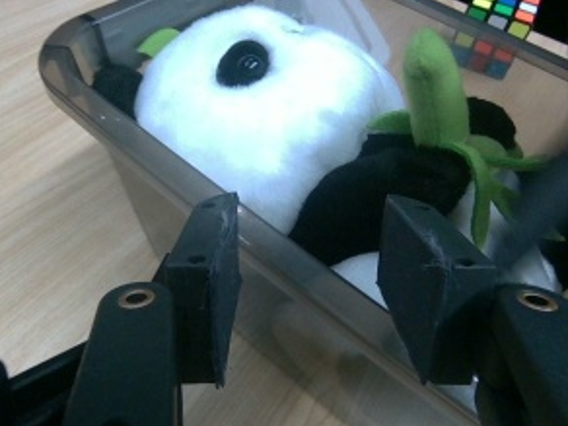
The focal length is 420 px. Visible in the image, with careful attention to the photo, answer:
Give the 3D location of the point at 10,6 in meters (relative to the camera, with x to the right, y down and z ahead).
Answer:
(-0.262, -0.198, 0.395)

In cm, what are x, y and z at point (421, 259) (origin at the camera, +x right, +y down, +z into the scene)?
(2.5, 0.8, 7.7)

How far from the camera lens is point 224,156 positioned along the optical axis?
14.9 cm

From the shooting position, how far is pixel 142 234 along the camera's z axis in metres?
0.261

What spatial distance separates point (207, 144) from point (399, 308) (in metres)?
0.094

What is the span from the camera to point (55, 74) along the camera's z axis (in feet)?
0.486

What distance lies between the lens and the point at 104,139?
0.447ft

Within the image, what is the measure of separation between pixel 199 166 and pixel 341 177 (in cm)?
5.0

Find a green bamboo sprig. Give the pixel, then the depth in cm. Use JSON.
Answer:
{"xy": [440, 90], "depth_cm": 12.7}

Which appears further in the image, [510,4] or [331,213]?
[510,4]

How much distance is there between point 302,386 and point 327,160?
0.123m

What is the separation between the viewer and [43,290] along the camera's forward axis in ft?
0.762

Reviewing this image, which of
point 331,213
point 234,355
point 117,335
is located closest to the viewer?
point 117,335

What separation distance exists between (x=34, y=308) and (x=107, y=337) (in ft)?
0.667

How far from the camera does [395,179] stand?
0.132 m

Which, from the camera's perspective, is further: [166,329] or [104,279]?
[104,279]

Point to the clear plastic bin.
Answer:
[152, 177]

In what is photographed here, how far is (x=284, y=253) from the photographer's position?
11.4 centimetres

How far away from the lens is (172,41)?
185 mm
